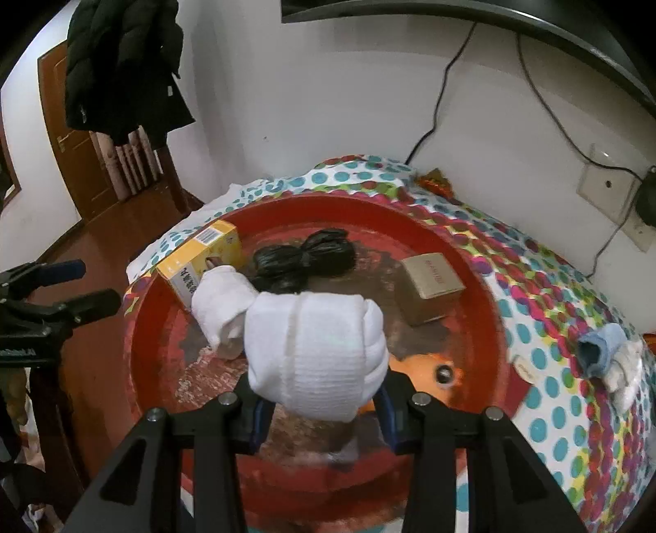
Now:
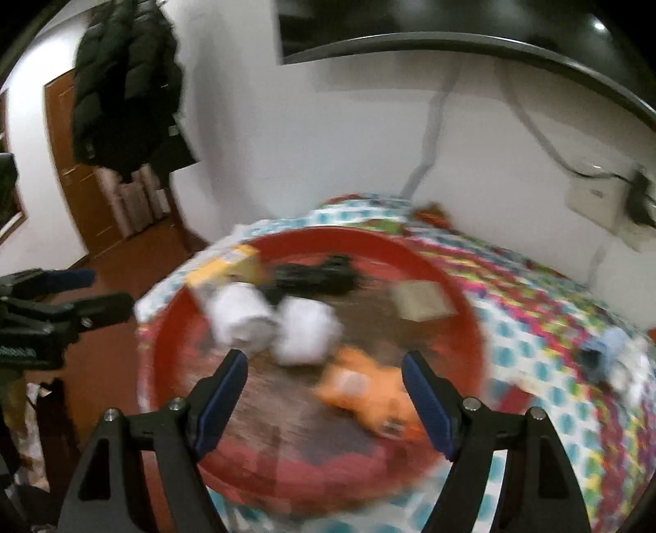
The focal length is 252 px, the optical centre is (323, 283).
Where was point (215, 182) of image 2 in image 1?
[211, 142]
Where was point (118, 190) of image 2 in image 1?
[114, 153]
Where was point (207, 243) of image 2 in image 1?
[202, 203]
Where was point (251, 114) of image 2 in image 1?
[250, 73]
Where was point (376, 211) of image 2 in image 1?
[374, 174]
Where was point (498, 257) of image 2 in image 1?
[500, 233]
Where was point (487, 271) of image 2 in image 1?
[488, 246]
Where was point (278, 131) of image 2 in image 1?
[277, 91]
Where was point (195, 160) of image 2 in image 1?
[191, 120]
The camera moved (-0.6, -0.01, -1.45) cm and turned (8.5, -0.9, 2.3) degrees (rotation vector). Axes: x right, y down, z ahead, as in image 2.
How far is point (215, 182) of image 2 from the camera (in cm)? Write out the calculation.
Match in image 1: (211, 142)
Lens distortion: too large to triangulate
Depth ≈ 96.7 cm
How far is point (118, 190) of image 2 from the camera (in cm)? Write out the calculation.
Match in image 1: (114, 153)
Lens distortion: too large to triangulate
Depth ≈ 170.8 cm
